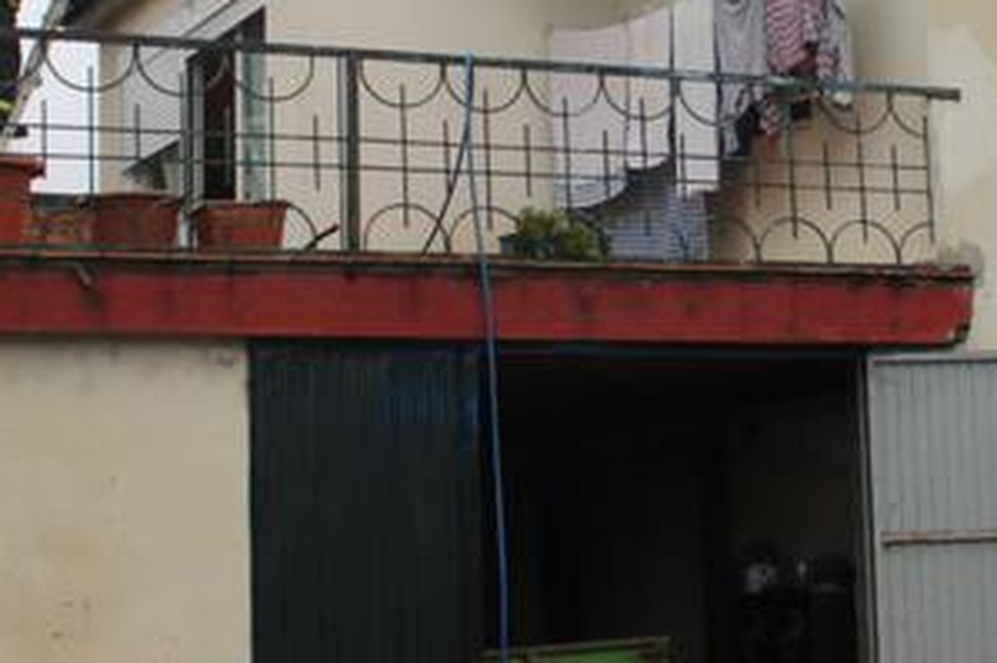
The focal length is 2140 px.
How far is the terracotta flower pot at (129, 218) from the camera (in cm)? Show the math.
Opposite edges: (90, 221), (180, 221)
Real size ≈ 36.9 cm
Apparent size = 180 - 90 = 90 px
Depth = focal length · real size / apparent size = 2140 · 36.9 / 90 = 877.4 cm
